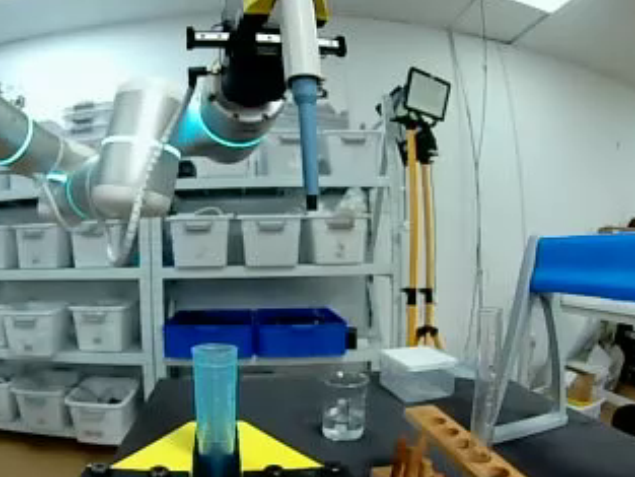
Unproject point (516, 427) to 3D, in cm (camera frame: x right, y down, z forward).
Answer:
(29.1, 24.7, 51.0)

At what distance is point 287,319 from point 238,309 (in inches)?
11.85

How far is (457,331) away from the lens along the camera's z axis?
105.79 inches

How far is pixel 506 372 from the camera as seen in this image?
1.642 ft

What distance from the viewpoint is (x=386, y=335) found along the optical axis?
7.632 feet

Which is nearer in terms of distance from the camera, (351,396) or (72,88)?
(351,396)

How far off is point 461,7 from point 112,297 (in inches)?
115.81

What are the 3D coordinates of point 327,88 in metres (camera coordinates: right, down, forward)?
(0.095, -0.957, 2.640)

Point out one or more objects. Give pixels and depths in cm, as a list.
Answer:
- test tube [487,368]: 30.0 cm

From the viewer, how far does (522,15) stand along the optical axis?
254.2cm

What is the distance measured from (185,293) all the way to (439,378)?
1974 mm

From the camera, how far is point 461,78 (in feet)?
9.315

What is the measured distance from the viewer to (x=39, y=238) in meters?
1.816

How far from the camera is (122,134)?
1.489ft

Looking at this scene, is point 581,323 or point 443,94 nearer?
point 443,94

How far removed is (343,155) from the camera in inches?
82.13

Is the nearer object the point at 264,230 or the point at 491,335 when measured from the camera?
the point at 491,335

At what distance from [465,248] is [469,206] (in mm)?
283
